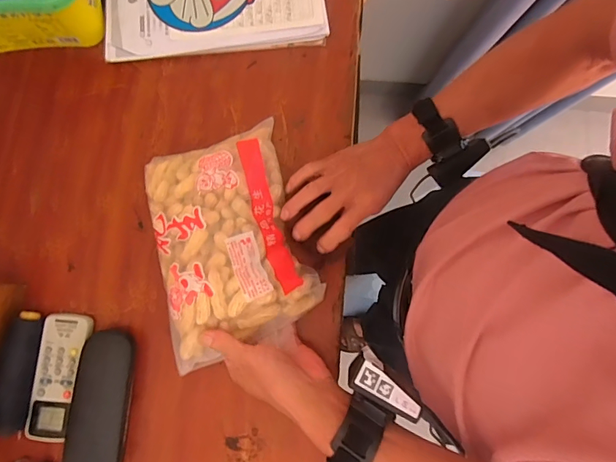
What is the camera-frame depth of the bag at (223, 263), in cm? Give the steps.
Edges: (158, 157), (220, 362)
Real span parallel to the image plane ≈ 24.2 cm
Span in pixels = √((220 - 158)² + (362 - 157)²) = 214 px
Focal length ≈ 410 px
Distance from the camera = focal length × real span / span in pixels = 410 × 24.2 / 214 = 46.4 cm
